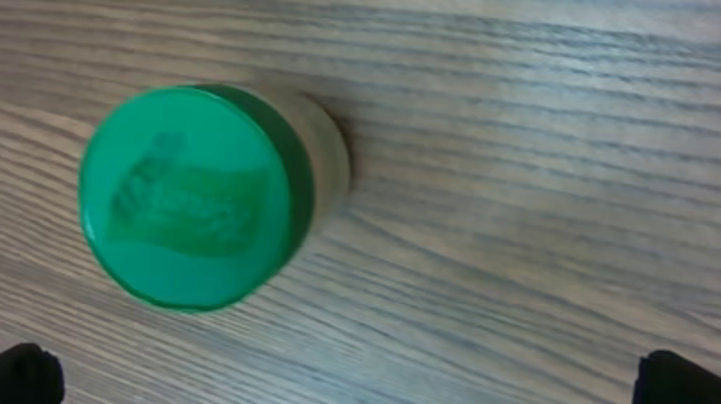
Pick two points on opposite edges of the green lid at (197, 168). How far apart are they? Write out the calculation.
Physical size ~ 6.3 cm
Endpoints: (197, 86), (197, 310)
Apparent size = 310 - 86 = 224 px
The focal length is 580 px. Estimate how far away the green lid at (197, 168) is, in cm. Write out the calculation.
Depth = focal length * physical size / apparent size = 580 * 6.3 / 224 = 16.3 cm
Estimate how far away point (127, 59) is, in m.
0.252
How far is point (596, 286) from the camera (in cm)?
22.6
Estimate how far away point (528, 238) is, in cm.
22.9
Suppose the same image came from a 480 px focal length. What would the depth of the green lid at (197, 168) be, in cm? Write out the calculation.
Depth = focal length * physical size / apparent size = 480 * 6.3 / 224 = 13.5 cm
